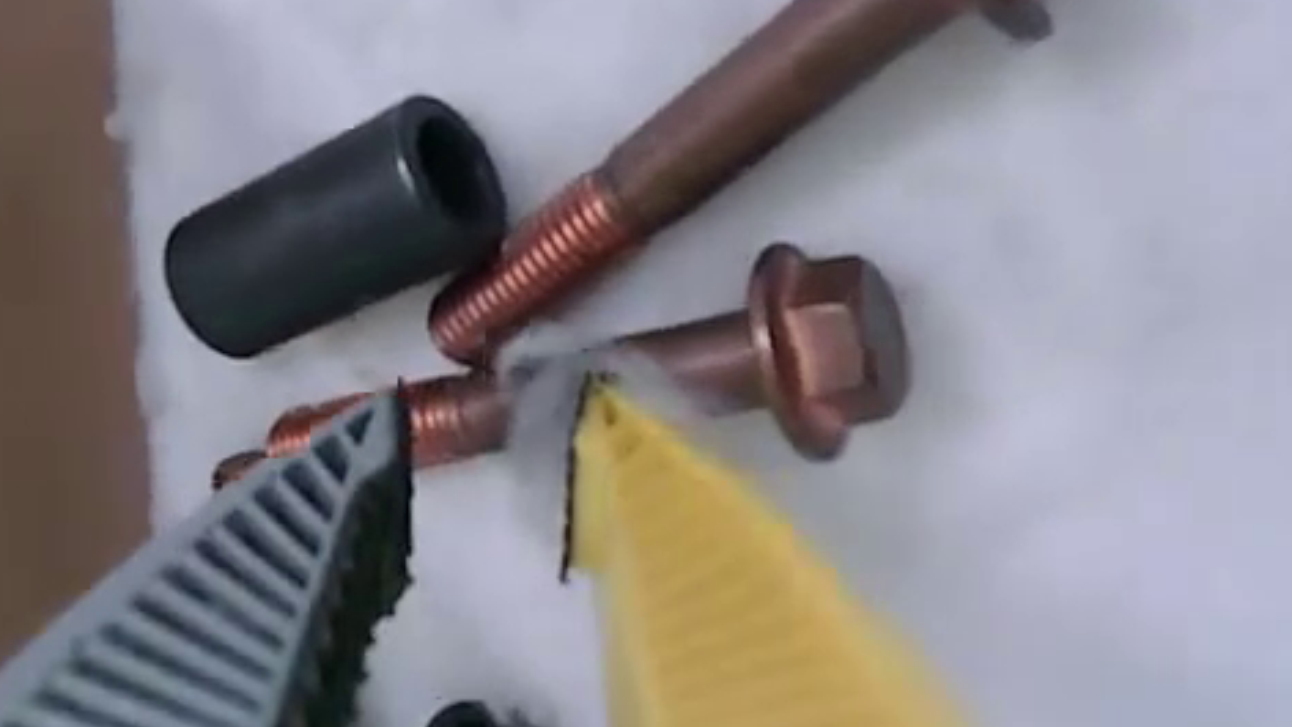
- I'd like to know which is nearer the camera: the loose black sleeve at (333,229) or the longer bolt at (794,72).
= longer bolt
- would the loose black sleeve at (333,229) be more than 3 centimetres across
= No.
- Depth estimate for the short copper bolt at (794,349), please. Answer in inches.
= 4.6
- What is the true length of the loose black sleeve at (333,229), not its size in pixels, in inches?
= 1.6
